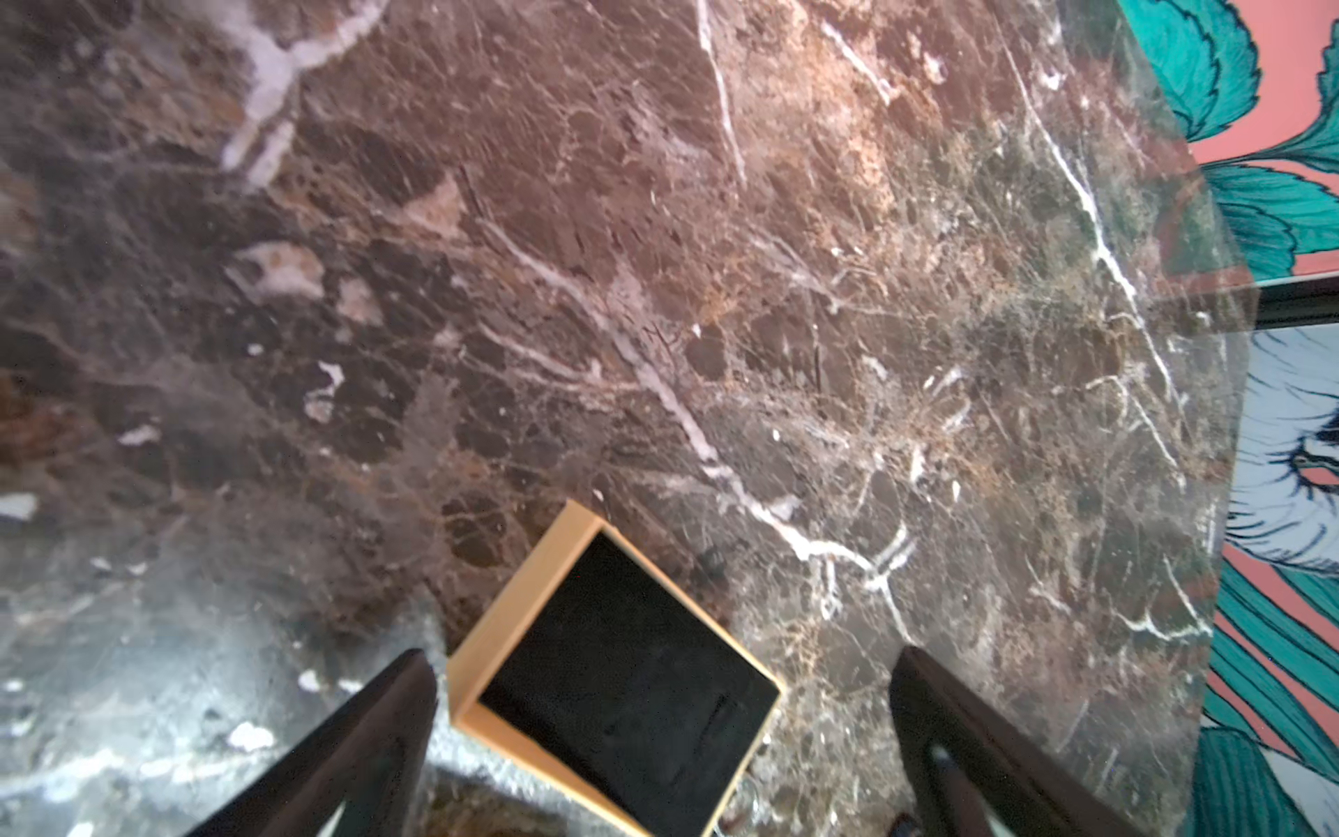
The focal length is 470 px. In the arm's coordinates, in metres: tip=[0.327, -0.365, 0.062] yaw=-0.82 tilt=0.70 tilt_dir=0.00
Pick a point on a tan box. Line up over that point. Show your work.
Tan box: pixel (583, 608)
Spot straight below the gripper: (612, 629)
Gap right in the picture ≈ -0.008 m
Gap up in the picture ≈ 0.006 m
Picture right, in the arm's axes = (cos(yaw), sin(yaw)) = (cos(-0.82), sin(-0.82)) = (0.682, -0.731)
Picture up, in the arm's axes = (-sin(yaw), cos(yaw)) = (0.731, 0.682)
Move = gap right × picture right + gap up × picture up = -0.008 × (0.682, -0.731) + 0.006 × (0.731, 0.682) = (-0.001, 0.010) m
Target = tip + move = (0.327, -0.365) + (-0.001, 0.010) = (0.326, -0.355) m
Distance to move = √((-0.001)² + 0.010²) = 0.010 m
Lined up to begin with (within 0.02 m)? 0.010 < 0.02, so yes
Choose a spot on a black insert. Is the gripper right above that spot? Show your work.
Black insert: pixel (625, 687)
Spot straight below the gripper: (612, 629)
Gap right in the picture ≈ 0.003 m
Gap up in the picture ≈ -0.013 m
Picture right, in the arm's axes = (cos(yaw), sin(yaw)) = (cos(-0.82), sin(-0.82)) = (0.682, -0.731)
Picture up, in the arm's axes = (-sin(yaw), cos(yaw)) = (0.731, 0.682)
Move = gap right × picture right + gap up × picture up = 0.003 × (0.682, -0.731) + (-0.013) × (0.731, 0.682) = (-0.007, -0.011) m
Target = tip + move = (0.327, -0.365) + (-0.007, -0.011) = (0.320, -0.376) m
Distance to move = √((-0.007)² + (-0.011)²) = 0.013 m
Lined up (within 0.02 m)? 0.013 < 0.02, so yes
